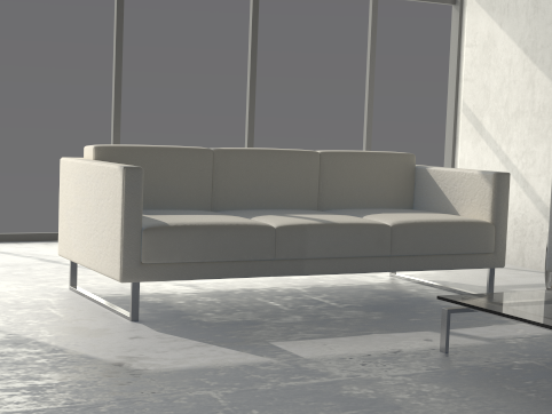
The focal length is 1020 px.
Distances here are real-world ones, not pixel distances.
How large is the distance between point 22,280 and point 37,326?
3.52ft

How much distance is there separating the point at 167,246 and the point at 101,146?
0.72 metres

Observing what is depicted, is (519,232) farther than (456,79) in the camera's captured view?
No

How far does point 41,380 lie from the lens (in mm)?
2923

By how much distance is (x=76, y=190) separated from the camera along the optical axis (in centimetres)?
426

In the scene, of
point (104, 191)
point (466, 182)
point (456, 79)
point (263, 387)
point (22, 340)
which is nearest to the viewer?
point (263, 387)

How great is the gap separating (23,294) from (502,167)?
3081 mm

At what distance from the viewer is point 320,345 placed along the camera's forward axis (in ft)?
11.7

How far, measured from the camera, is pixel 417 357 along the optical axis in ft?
11.3

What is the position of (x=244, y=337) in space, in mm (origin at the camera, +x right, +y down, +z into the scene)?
(-114, 470, 3640)

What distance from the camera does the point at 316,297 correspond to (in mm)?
4572

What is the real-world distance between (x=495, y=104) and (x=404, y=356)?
10.0 feet

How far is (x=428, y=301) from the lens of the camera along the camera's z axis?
4.61m

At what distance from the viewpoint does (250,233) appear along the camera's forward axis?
13.2ft

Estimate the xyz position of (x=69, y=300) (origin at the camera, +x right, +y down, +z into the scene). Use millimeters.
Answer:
(-871, 393, 4246)

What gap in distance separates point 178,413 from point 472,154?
407 centimetres

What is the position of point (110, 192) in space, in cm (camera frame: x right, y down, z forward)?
(-64, -5, 389)

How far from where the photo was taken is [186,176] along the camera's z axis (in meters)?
4.54

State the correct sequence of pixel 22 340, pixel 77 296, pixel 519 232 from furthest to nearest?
1. pixel 519 232
2. pixel 77 296
3. pixel 22 340

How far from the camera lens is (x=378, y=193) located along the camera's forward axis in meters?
5.05

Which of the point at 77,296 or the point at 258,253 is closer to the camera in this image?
the point at 258,253

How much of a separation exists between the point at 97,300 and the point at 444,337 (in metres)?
1.47

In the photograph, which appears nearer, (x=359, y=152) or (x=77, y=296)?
(x=77, y=296)
